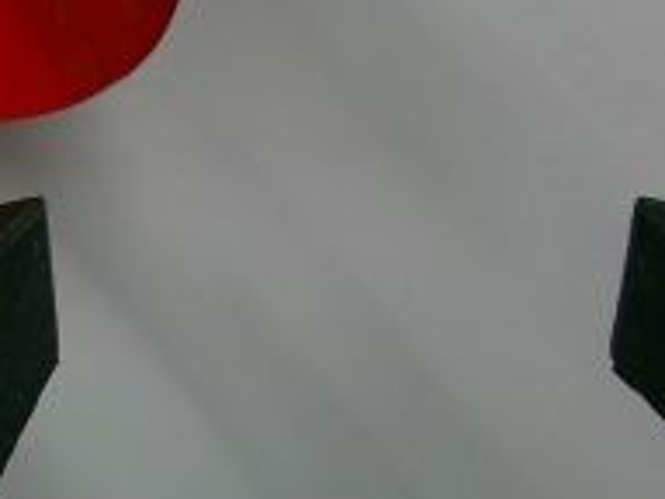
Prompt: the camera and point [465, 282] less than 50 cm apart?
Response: yes

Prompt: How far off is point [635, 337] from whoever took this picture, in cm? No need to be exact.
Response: approximately 10 cm

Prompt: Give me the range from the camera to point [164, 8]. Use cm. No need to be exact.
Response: approximately 14 cm

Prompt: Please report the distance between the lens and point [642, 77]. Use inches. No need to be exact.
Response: approximately 9 in

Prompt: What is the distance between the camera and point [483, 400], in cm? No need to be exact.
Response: approximately 19 cm

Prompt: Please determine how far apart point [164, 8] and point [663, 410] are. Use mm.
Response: approximately 110 mm

